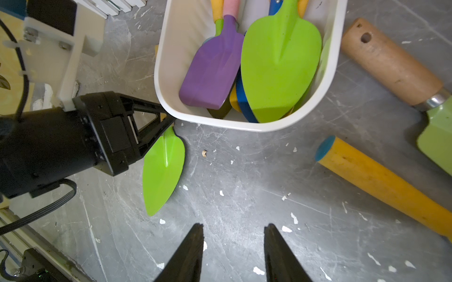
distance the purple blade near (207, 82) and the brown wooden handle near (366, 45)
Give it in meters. ~0.142 metres.
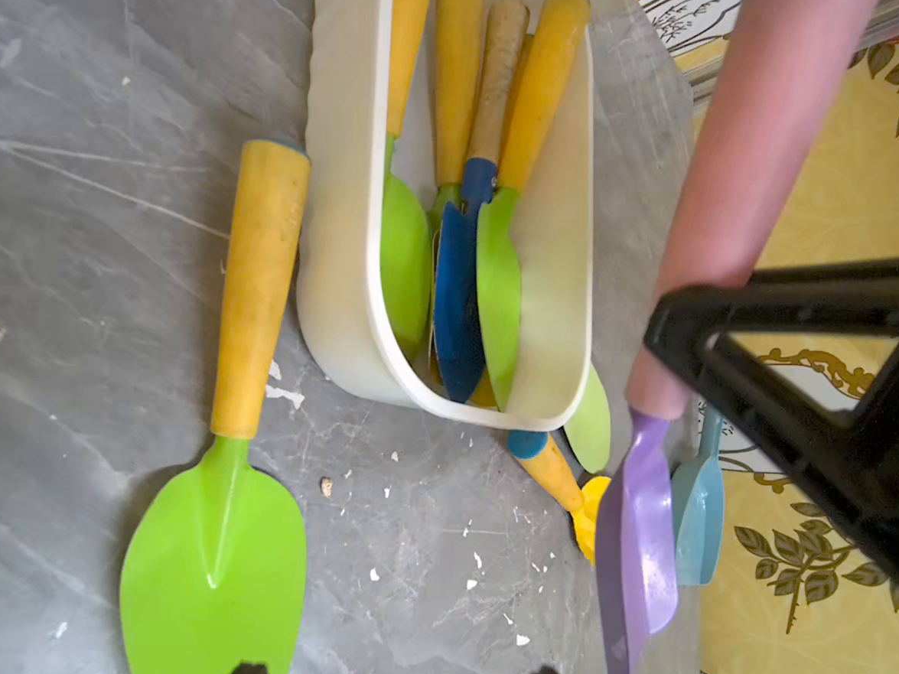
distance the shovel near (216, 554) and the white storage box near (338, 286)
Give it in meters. ~0.103 metres.
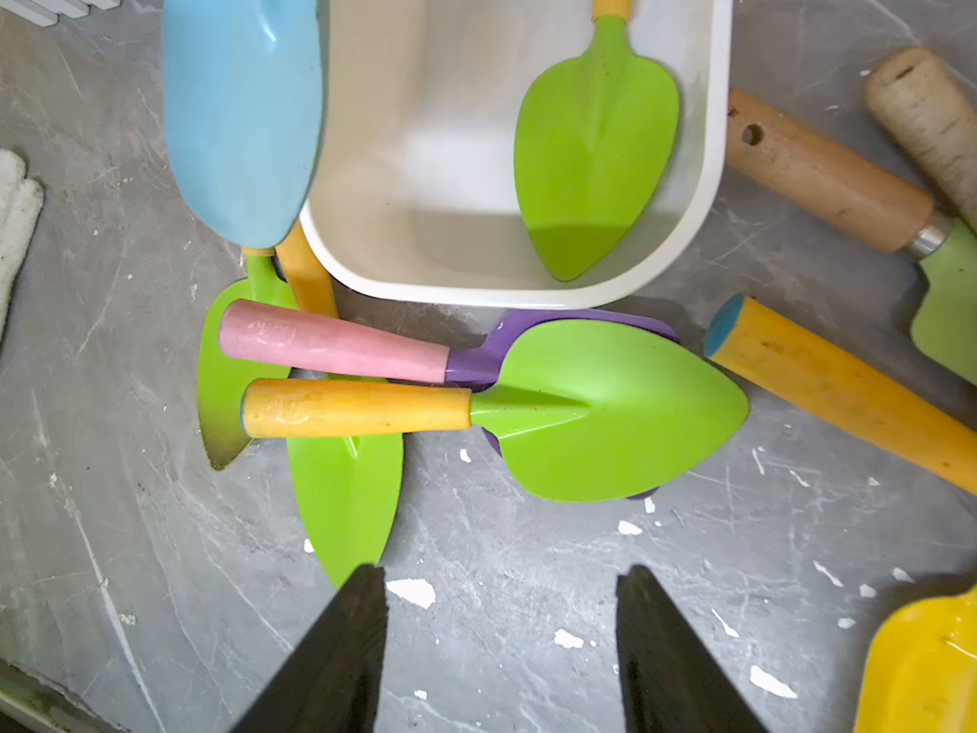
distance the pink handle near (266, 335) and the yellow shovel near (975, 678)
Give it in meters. ~0.288 metres.
